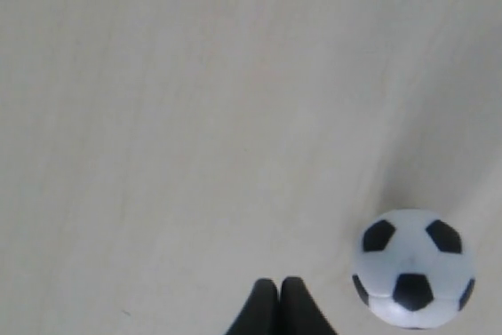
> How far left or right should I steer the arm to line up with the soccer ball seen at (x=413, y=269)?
Right: 1.3 inches
